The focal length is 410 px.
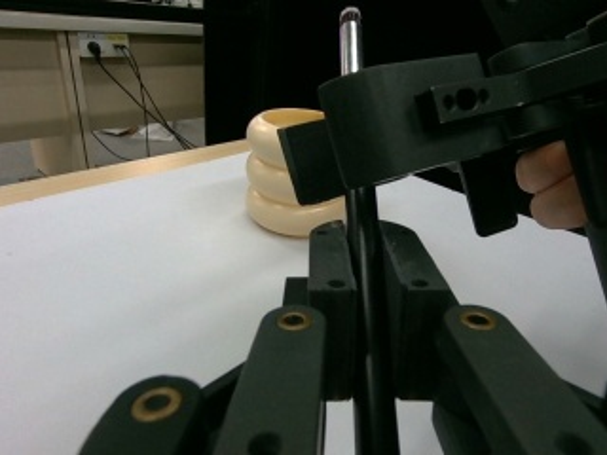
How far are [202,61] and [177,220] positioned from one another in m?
1.527

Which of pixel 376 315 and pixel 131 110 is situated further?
pixel 131 110

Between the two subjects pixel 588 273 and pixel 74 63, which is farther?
pixel 74 63

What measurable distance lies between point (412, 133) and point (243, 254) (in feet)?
0.918

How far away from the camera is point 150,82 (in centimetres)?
164.7

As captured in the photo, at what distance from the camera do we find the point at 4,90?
1.449m

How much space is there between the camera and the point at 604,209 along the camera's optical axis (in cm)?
12.0

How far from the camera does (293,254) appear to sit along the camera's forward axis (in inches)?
14.28

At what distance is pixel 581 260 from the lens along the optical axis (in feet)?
1.309

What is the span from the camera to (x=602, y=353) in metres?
0.285

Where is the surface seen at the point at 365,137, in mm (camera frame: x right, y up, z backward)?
(13, 19, -87)

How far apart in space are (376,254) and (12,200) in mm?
483

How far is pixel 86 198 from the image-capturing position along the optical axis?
16.44 inches

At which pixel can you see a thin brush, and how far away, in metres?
(348, 57), 0.124 metres

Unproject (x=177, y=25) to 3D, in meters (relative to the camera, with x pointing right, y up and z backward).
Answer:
(-0.478, 0.770, -1.591)

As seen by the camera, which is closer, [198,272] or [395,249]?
[395,249]

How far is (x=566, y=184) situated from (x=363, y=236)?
12.9 centimetres

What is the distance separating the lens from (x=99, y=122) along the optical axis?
1.629 meters
